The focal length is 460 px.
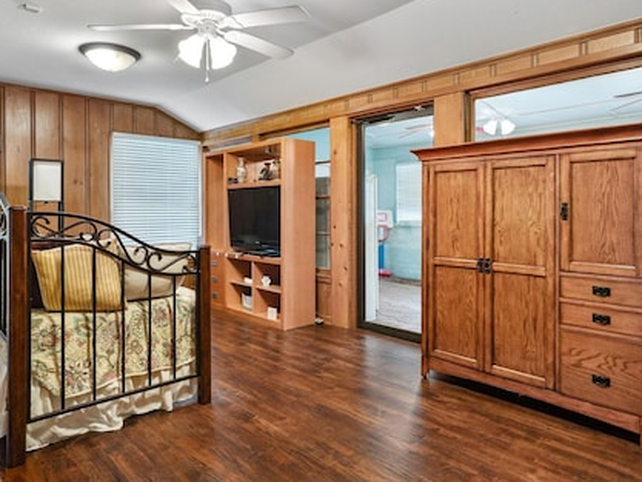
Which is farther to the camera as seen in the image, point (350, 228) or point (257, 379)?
point (350, 228)

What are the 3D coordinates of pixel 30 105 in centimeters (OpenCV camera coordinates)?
(-350, -163, 521)

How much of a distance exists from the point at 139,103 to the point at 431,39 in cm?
427

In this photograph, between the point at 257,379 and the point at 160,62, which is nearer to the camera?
the point at 257,379

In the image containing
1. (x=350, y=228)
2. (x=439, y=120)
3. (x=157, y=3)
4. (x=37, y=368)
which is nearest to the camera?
(x=37, y=368)

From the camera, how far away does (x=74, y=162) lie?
5.60 metres

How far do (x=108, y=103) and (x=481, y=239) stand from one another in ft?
16.7

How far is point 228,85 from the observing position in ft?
17.3

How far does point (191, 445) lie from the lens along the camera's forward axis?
93.3 inches

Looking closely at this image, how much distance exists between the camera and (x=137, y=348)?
2677mm

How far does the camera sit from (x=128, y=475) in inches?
82.7

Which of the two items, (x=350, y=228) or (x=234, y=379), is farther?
(x=350, y=228)

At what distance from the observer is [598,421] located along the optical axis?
2745 millimetres

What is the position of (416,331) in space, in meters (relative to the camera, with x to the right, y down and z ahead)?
(0.88, 0.84, 4.39)

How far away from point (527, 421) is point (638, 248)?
1133mm

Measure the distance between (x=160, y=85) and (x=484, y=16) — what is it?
3.76m

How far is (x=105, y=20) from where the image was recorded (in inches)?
136

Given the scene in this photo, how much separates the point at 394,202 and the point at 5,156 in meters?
4.65

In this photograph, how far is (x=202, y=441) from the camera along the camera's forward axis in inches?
95.2

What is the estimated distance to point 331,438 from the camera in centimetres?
248

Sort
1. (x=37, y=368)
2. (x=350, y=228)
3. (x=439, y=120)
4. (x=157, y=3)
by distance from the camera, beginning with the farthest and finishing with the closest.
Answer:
1. (x=350, y=228)
2. (x=439, y=120)
3. (x=157, y=3)
4. (x=37, y=368)

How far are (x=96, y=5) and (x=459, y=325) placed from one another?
11.3 feet

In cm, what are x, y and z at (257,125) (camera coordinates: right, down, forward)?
(-81, -148, 568)
